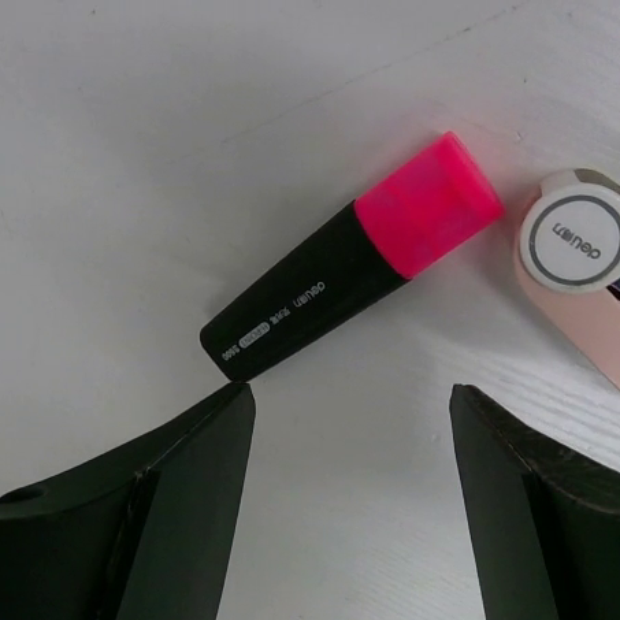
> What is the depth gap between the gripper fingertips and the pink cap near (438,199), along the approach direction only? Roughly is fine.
About 3 centimeters.
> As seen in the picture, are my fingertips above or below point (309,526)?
Above.
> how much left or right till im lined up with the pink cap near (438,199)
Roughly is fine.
Right by 2 centimeters.
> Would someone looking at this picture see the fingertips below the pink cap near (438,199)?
Yes.
